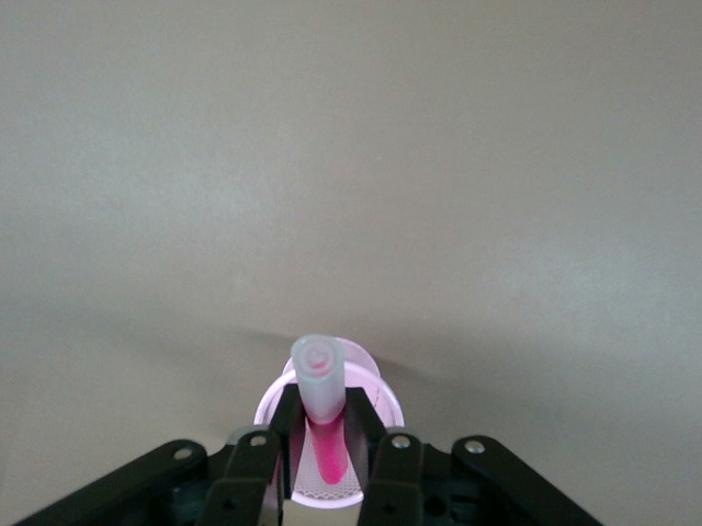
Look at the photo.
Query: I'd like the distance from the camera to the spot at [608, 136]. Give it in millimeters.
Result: 358
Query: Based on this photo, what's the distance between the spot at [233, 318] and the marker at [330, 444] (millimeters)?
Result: 210
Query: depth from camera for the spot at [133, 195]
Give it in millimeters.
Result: 339
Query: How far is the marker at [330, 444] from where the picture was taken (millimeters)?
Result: 155
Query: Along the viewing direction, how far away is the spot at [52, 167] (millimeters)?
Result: 336
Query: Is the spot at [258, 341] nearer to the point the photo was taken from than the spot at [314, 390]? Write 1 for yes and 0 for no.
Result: 0
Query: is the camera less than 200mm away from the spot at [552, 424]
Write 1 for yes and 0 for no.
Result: 0
